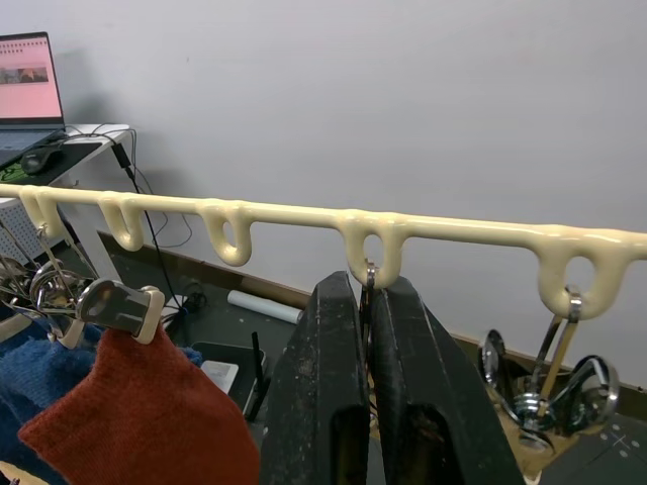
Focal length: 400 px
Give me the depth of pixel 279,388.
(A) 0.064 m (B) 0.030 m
(A)
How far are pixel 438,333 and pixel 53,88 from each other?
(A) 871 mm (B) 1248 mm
(B)
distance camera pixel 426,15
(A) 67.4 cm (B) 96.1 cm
(A)
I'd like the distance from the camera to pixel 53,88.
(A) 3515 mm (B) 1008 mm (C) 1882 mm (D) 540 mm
(B)
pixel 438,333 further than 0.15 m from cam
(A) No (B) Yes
(A)
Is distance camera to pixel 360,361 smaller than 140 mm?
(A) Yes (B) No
(A)
